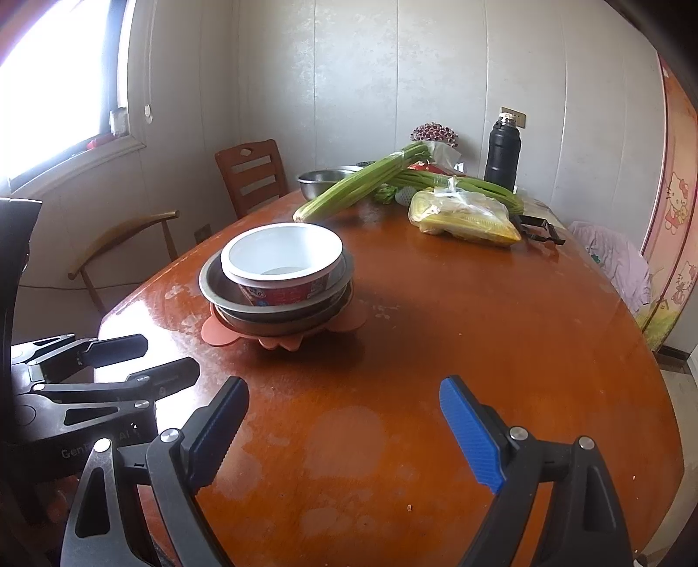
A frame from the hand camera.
Input: How far from the camera would you say the point at [497, 354] is?
Output: about 9 in
Input: What's the distance to the point at [525, 218] from the camera position?
Output: about 22 in
Input: Need depth of the point at [304, 109] from the camera.
Output: about 41 in
Input: the camera and the point at [335, 344] less than 22 in apart?
Output: yes
Input: What distance is the point at [529, 397] from the camera at?
Output: about 8 in
